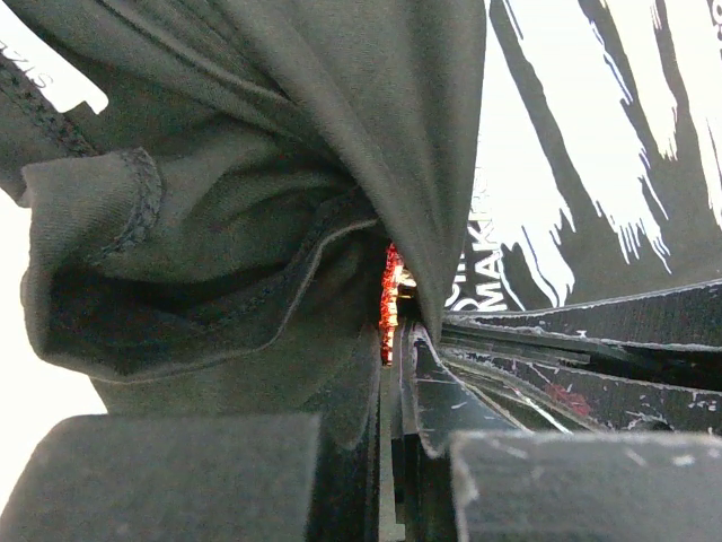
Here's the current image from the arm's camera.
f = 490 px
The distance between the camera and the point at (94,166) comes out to 109 millimetres.
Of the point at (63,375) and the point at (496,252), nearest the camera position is the point at (63,375).
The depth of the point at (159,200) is 119 millimetres.
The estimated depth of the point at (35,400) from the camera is 128 millimetres.
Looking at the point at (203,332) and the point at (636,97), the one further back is the point at (636,97).
